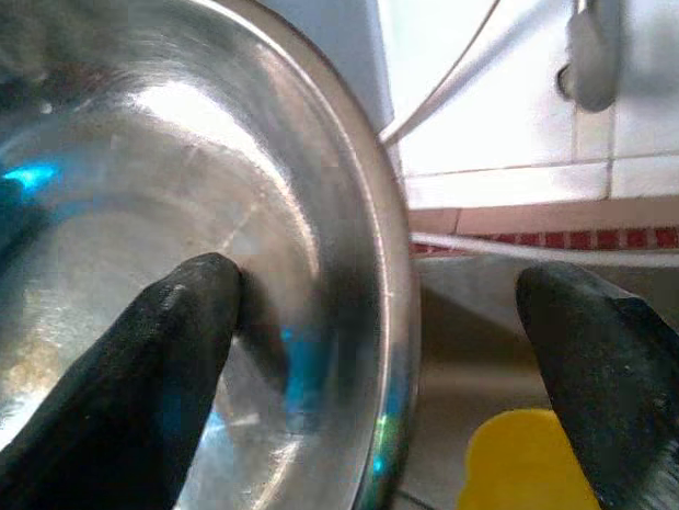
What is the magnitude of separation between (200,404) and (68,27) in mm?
99

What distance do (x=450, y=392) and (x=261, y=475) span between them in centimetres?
32.6

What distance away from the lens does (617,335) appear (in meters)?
0.068

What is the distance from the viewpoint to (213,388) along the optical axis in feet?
0.268

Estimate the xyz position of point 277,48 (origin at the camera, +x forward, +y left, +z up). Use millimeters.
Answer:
(86, 12, 41)

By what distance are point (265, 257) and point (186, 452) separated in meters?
0.047

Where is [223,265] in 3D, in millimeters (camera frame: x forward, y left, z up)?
(94, 25, -2)

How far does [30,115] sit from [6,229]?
0.034m

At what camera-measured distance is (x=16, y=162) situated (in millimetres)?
127

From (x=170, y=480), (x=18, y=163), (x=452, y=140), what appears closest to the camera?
(x=170, y=480)

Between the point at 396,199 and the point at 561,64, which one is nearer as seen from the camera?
the point at 396,199

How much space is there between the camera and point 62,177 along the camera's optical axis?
0.122 m

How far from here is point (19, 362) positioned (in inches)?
4.51

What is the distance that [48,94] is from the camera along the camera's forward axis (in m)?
0.123

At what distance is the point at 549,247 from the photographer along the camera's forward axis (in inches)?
13.49

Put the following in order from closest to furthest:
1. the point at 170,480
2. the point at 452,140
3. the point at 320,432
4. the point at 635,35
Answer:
1. the point at 170,480
2. the point at 320,432
3. the point at 635,35
4. the point at 452,140

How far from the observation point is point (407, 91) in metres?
0.403

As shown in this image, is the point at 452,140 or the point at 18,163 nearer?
the point at 18,163

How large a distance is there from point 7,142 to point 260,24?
0.306 ft

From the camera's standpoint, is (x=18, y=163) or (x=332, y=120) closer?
(x=332, y=120)

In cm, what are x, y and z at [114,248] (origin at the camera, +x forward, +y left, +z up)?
(11.9, 6.1, 0.2)

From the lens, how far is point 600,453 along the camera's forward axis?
0.071 metres

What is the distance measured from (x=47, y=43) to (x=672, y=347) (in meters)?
0.149
